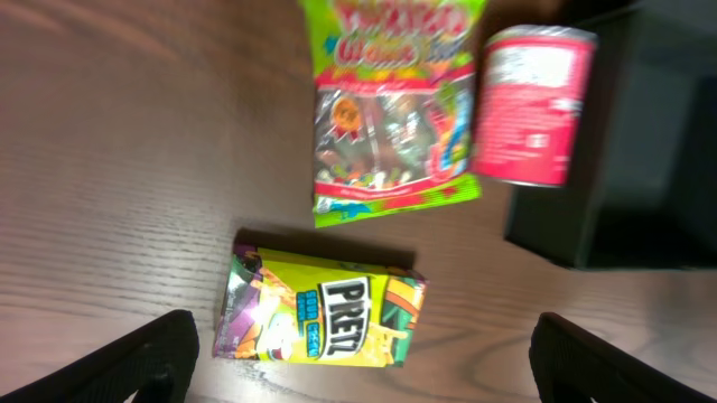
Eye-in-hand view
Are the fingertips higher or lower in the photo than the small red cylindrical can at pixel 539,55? In the photo, the fingertips appear lower than the small red cylindrical can at pixel 539,55.
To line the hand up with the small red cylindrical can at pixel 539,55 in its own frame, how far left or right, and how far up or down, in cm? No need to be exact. Go 12 centimetres to the right and 5 centimetres up.
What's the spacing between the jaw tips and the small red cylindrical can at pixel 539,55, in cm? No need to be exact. Looks like 22 centimetres.
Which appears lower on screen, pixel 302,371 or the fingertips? Pixel 302,371 is lower in the photo.
